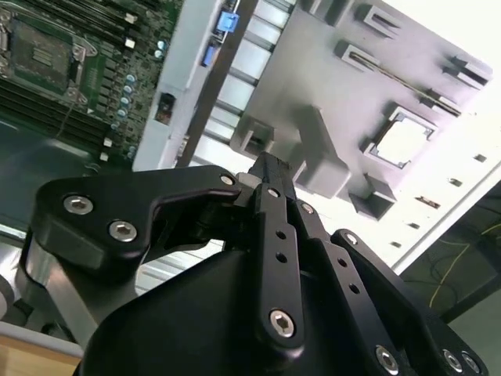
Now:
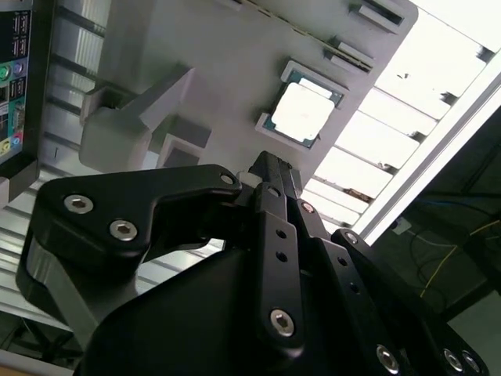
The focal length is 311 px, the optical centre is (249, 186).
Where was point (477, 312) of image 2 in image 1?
[486, 306]
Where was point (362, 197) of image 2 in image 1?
[430, 203]
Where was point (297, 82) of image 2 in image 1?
[401, 121]
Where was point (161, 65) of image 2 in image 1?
[296, 107]
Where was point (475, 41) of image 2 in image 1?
out of view
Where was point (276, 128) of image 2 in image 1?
[379, 154]
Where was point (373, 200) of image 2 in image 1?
[439, 206]
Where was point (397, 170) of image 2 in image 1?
[461, 183]
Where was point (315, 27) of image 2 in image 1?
[417, 82]
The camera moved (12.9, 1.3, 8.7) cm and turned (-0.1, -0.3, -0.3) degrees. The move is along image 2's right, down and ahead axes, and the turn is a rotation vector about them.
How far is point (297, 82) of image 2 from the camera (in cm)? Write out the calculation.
Same point in image 1: (401, 121)
Lens distortion: small
Corrected for the turn = (401, 121) rotated by (0.1, 0.3, 0.3) degrees = (403, 121)
Parallax in x = 403 - 297 = 106 px
Pixels from centre = 403 - 249 = 154 px
Depth = (focal length · move right - pixels from centre · move ahead) / parallax = (311 · 12.9 - 154 · 8.7) / 106 = (4011.9 - 1339.8) / 106 = 2672.1 / 106 = 25.2 cm
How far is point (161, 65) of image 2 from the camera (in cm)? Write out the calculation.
Same point in image 1: (296, 107)
Lens distortion: small
Corrected for the turn = (296, 107) rotated by (0.1, 0.3, 0.3) degrees = (298, 107)
Parallax in x = 298 - 161 = 137 px
Pixels from centre = 298 - 249 = 49 px
Depth = (focal length · move right - pixels from centre · move ahead) / parallax = (311 · 12.9 - 49 · 8.7) / 137 = (4011.9 - 426.3) / 137 = 3585.6 / 137 = 26.2 cm
